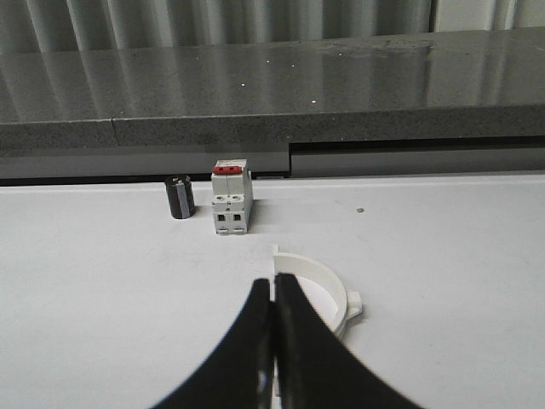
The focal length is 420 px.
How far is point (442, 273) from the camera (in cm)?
39.2
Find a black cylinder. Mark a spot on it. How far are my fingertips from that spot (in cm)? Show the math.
Where the fingertips would meet: pixel (280, 309), depth ≈ 11.7 cm
Black cylinder: pixel (179, 185), depth ≈ 48.6 cm
Ahead = object depth - fingertip depth = 48.6 - 11.7 = 36.9 cm
Right of the fingertips ≈ -10.8 cm
Down from the fingertips ≈ -4.3 cm
Straight-line distance = √(ahead² + right² + down²) = √(36.9² + (-10.8)² + (-4.3)²) = 38.7 cm
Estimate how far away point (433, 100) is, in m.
0.537
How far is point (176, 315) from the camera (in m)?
0.365
